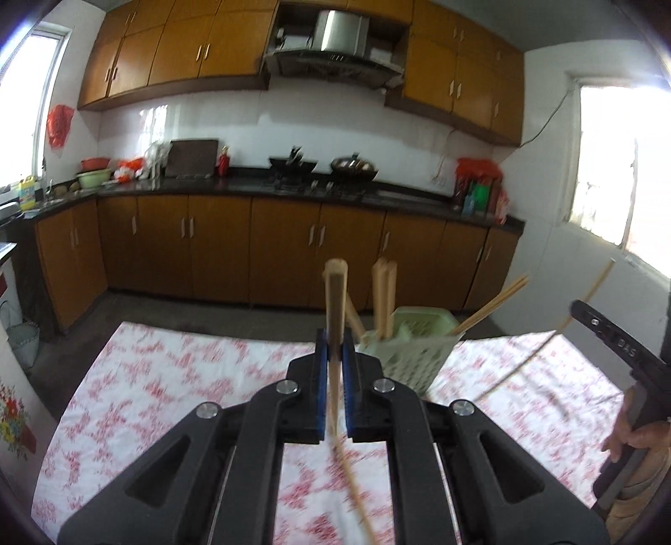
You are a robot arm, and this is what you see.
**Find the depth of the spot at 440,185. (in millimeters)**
1961 mm

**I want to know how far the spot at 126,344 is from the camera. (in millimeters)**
348 mm

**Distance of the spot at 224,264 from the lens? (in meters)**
1.426 m

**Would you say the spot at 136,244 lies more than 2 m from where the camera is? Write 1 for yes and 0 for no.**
0

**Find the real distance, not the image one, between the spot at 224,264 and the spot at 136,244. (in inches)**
25.0 in

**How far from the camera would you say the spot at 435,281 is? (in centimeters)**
167.2 cm

